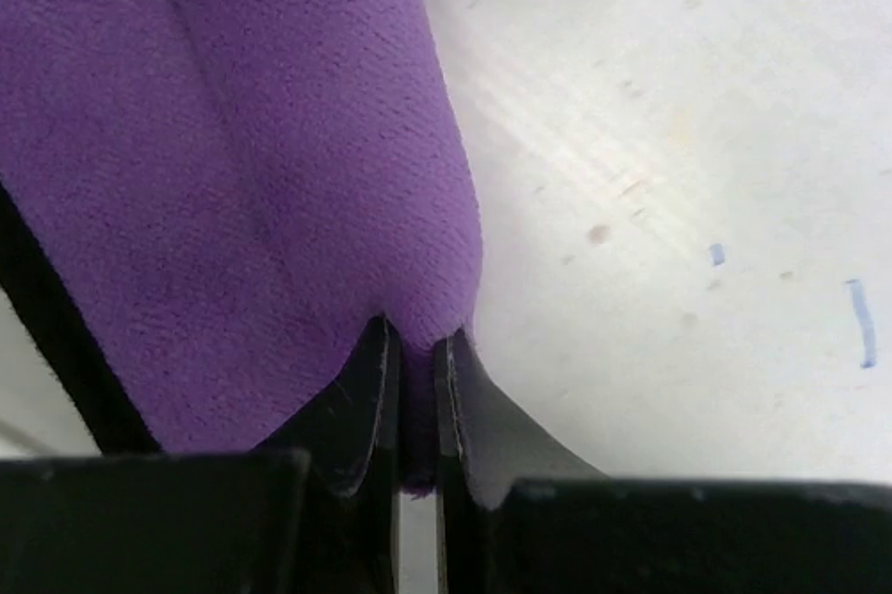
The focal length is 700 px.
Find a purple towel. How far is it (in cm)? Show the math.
Pixel: (168, 16)
Edges: (22, 215), (446, 99)
Size in the image = sqrt((446 - 22)^2 + (215 - 99)^2) = 440 px
Physical size: about 8.8 cm
Distance from the camera = focal length * physical size / size in the image = 700 * 8.8 / 440 = 14.0 cm
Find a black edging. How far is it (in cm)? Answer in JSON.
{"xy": [29, 280], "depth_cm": 14.4}
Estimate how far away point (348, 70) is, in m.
0.128
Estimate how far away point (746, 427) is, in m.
0.179
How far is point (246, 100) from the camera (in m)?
0.131
